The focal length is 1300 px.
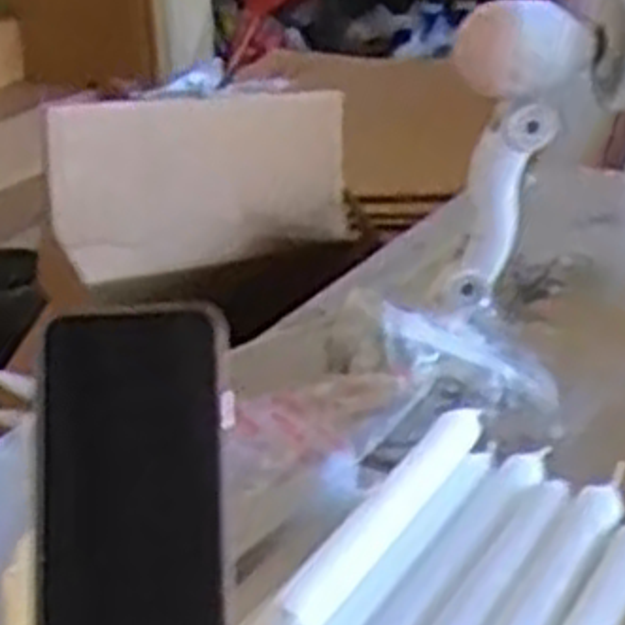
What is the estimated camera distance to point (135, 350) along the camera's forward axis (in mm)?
544

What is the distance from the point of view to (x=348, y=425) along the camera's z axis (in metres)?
0.749

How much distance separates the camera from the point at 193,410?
0.535 meters

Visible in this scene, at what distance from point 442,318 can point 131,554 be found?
37.4 centimetres

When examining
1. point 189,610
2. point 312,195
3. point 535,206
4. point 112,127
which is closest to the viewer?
point 189,610

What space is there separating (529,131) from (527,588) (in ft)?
1.041

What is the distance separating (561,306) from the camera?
1.049 meters

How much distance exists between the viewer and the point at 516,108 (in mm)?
800

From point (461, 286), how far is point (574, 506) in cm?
21.6

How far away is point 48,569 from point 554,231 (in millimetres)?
652

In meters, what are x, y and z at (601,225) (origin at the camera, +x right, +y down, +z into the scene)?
(0.228, -0.068, 1.068)

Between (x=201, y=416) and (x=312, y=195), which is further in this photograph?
(x=312, y=195)

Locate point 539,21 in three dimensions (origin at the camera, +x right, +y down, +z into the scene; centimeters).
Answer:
(12.7, -16.4, 76.9)

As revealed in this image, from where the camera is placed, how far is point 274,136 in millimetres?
1414

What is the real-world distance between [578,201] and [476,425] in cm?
41.6

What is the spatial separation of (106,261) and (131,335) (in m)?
0.714

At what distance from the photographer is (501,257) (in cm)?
81.8

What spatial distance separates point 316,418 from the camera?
76.9cm

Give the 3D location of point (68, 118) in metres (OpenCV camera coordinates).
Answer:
(-0.225, -0.180, 1.204)

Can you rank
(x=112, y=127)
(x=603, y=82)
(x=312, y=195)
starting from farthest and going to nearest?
(x=312, y=195) > (x=112, y=127) > (x=603, y=82)

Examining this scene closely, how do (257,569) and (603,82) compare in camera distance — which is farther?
(603,82)

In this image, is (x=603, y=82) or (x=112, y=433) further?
(x=603, y=82)

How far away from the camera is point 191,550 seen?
51.7 cm
